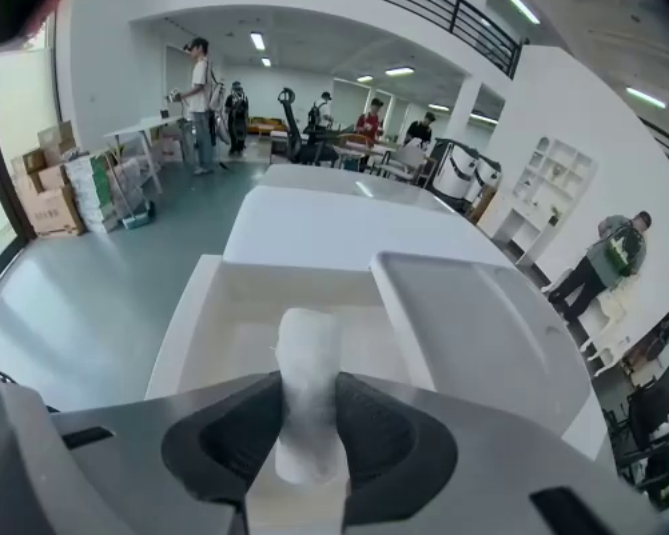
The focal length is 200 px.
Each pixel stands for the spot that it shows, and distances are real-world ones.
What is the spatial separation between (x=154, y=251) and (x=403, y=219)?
1666 mm

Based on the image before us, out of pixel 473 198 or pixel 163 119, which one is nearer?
pixel 163 119

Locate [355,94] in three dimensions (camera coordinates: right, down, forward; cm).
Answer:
(96.5, -665.7, 650.2)

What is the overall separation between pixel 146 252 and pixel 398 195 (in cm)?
169.7

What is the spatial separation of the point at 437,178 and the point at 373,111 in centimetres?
151.8

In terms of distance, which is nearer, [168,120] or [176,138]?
[168,120]

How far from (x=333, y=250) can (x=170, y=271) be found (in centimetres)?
134.1

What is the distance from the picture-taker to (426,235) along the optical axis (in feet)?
1.496

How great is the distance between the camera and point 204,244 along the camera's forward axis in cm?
136.7

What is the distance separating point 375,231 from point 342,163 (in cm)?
271.1

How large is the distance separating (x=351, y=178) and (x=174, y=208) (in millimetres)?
1898

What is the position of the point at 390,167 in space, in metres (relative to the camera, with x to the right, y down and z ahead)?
(0.729, -1.275, 2.438)

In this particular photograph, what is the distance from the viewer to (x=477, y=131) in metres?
5.133

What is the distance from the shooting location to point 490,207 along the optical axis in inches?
111.28

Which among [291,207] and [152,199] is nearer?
[291,207]

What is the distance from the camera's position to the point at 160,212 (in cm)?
151.9

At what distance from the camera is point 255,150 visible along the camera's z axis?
3661 millimetres

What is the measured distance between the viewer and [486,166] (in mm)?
2769

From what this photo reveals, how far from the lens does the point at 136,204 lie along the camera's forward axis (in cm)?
139.8

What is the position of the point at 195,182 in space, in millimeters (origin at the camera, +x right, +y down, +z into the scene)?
(-1724, -1111, 2115)

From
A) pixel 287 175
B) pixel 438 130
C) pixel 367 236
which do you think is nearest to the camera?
pixel 367 236

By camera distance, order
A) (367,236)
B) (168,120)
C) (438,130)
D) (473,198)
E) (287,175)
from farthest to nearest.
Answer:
1. (438,130)
2. (473,198)
3. (168,120)
4. (287,175)
5. (367,236)

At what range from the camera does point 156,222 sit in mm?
1418
